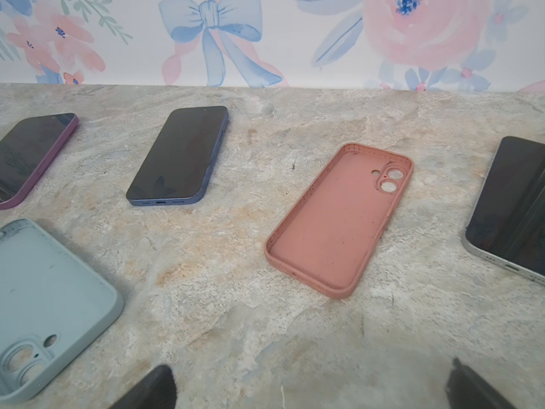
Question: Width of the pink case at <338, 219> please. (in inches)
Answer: About 3.0 inches

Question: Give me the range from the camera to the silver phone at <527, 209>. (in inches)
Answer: About 8.9 inches

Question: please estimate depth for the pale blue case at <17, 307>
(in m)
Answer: About 0.206 meters

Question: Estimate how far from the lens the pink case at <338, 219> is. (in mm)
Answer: About 239 millimeters

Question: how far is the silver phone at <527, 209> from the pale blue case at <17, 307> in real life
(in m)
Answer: About 0.386 meters

